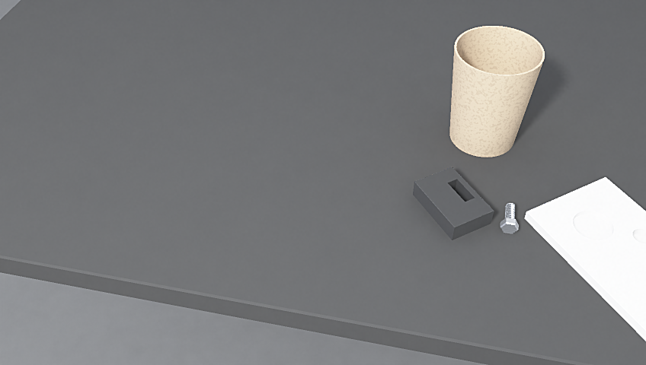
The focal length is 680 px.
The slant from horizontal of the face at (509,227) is 88 deg.
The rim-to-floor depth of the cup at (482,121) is 11.4 cm.
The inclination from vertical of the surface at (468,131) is 5 deg.
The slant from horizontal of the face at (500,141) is 85 deg.
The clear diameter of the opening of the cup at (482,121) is 8.8 cm.
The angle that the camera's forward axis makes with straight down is 45 deg.
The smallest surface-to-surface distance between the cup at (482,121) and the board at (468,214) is 4.7 cm.
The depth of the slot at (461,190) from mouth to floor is 1.5 cm.
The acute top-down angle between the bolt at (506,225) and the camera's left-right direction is 77 deg.
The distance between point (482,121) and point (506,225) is 11.9 cm.
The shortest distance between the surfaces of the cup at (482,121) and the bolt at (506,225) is 8.1 cm.
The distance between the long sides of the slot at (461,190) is 1.2 cm.
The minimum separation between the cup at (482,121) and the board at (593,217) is 8.8 cm.
